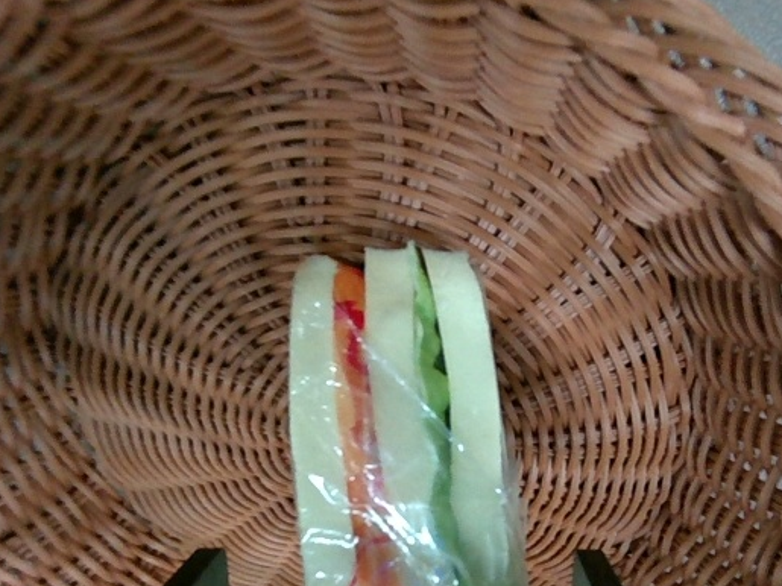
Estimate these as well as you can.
What is the distance that the fingertips are from the sandwich? [inches] Just the number. Answer 'n/a' if you can't see it.

1.5

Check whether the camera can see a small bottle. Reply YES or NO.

NO

